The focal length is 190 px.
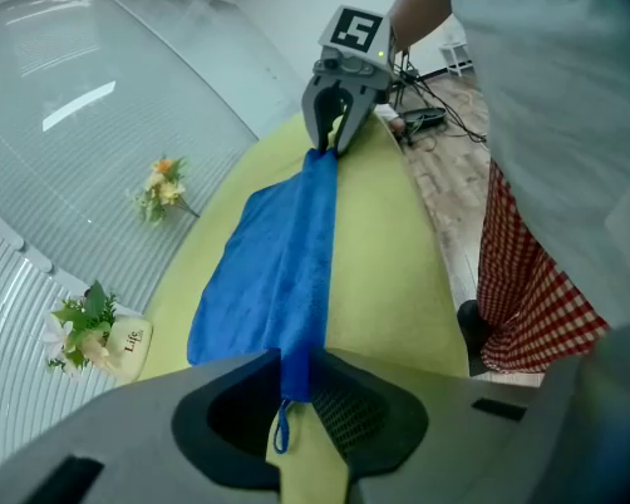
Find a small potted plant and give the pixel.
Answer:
[102,332]

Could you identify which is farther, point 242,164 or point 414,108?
point 414,108

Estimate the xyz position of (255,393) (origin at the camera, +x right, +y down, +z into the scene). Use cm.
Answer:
(-2.7, 7.0, 7.7)

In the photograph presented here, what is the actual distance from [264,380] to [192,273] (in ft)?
1.02

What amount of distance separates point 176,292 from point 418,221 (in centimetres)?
40.9

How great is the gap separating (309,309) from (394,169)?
16.2cm

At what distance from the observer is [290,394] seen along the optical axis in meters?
0.11

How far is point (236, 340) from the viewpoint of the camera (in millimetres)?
153

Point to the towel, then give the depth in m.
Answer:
(270,247), 0.210 m

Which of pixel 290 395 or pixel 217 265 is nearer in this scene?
pixel 290 395

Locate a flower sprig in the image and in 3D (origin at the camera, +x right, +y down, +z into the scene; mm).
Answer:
(166,186), at (-433, -200, 441)

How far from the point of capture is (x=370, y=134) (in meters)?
0.26

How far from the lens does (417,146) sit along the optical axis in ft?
4.74

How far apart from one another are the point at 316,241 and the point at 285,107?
6.102 feet

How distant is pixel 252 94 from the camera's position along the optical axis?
1.07m

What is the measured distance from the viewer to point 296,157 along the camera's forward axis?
359mm

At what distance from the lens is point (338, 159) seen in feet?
0.83

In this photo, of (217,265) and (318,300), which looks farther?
(217,265)

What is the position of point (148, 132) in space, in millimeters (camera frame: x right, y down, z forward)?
(-572, -436, 451)

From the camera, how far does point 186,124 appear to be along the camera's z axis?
59.3cm
